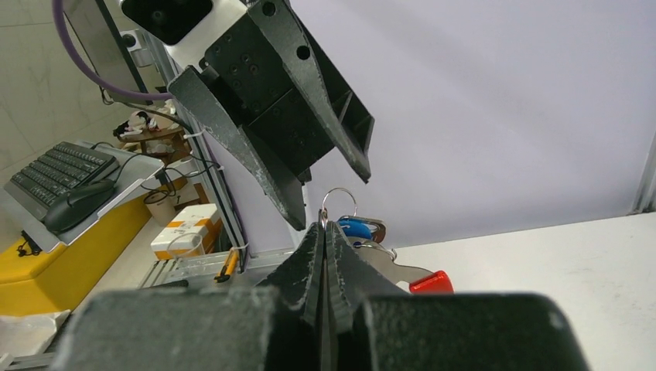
Tell me whether point column 357, row 46 is closer to the camera than point column 419, row 151.
Yes
Nearer to camera: point column 34, row 347, or point column 608, row 234?
That would be point column 608, row 234.
whats closer to the camera point column 529, row 61 or point column 106, row 342
Pretty sure it's point column 106, row 342.
please estimate depth for point column 467, row 130
Depth: 29.1 inches.
In three-dimensional space, how far apart are point column 419, row 151 and point column 357, row 46?
Somewhere around 10.7 inches.
If I drew a straight line from point column 467, row 130 to point column 608, row 234, how long would it be?
Around 15.4 inches.
Point column 529, row 61 is how far from point column 106, row 342?
Somewhere around 32.0 inches.
